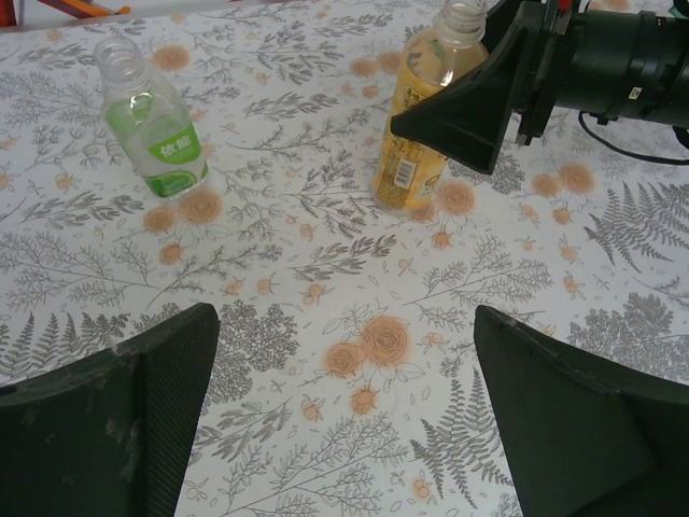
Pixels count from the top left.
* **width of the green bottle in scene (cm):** 5.8
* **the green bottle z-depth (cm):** 30.7
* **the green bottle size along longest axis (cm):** 13.6
